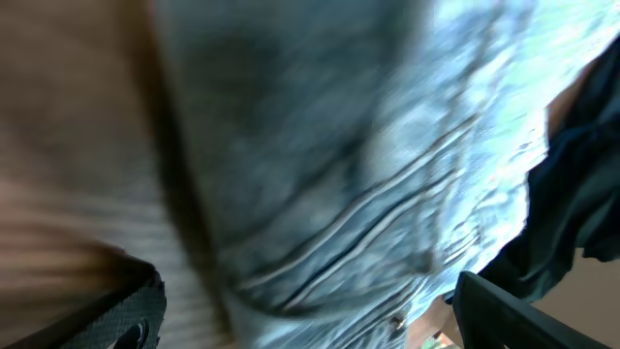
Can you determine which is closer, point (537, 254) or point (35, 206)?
point (35, 206)

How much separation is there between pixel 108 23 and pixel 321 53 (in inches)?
1.66

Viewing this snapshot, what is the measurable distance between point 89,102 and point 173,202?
0.03 meters

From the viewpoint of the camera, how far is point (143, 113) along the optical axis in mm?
73

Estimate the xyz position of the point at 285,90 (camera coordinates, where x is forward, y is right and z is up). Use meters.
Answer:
(0.065, -0.005, 0.017)

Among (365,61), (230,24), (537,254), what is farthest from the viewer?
(537,254)

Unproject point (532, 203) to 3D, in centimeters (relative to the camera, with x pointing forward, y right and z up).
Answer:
(43.6, 31.0, -3.9)

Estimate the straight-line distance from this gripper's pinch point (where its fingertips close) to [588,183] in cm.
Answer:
47.2

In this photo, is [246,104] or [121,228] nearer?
[246,104]

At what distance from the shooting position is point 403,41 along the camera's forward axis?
0.08 meters

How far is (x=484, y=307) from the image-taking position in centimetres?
7.9

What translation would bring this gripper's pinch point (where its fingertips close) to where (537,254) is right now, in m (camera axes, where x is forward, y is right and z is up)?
(0.297, 0.287, -0.066)

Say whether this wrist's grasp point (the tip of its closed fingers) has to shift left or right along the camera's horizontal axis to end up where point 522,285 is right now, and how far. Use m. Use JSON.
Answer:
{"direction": "right", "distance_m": 0.270}

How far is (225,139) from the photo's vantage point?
62 mm

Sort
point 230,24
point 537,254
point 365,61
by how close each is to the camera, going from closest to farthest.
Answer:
1. point 230,24
2. point 365,61
3. point 537,254

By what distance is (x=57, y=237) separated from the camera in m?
0.07

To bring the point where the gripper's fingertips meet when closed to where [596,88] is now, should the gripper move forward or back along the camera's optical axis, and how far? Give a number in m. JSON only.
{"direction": "forward", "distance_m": 0.345}

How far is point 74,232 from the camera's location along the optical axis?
0.247ft

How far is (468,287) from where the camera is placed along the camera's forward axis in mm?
88

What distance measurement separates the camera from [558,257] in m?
0.40

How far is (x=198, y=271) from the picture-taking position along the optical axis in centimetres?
11.0

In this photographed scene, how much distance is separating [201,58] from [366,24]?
39 mm

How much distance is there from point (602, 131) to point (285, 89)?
0.57m

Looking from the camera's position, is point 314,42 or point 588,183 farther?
point 588,183

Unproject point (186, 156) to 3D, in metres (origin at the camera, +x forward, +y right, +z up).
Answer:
(0.085, -0.034, 0.005)
